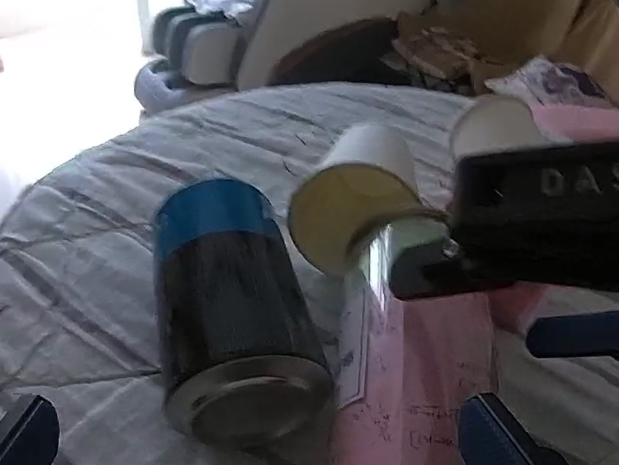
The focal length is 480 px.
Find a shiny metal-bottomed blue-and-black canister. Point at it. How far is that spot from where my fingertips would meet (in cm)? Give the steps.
Where the fingertips would meet: pixel (253, 384), depth ≈ 13.1 cm
Shiny metal-bottomed blue-and-black canister: pixel (227, 315), depth ≈ 17.2 cm
Ahead = object depth - fingertip depth = 17.2 - 13.1 = 4.1 cm
Right of the fingertips ≈ -0.9 cm
Down from the fingertips ≈ -1.4 cm
Distance = √(ahead² + right² + down²) = √(4.1² + (-0.9)² + (-1.4)²) = 4.4 cm
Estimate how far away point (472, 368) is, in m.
0.148
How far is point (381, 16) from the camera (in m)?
1.681
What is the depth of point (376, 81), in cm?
190.6
